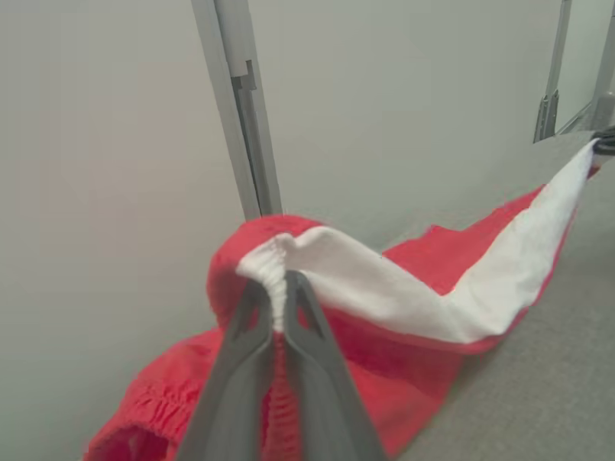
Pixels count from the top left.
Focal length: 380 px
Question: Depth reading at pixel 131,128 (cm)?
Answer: Approximately 36.8 cm.

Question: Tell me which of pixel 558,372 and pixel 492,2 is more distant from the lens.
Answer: I'd go with pixel 492,2.

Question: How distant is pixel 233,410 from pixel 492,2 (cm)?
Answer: Close to 91.0 cm.

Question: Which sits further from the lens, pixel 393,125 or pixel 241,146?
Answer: Pixel 393,125 is further away.

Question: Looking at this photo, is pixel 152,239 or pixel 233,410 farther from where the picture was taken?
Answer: I'd go with pixel 152,239.

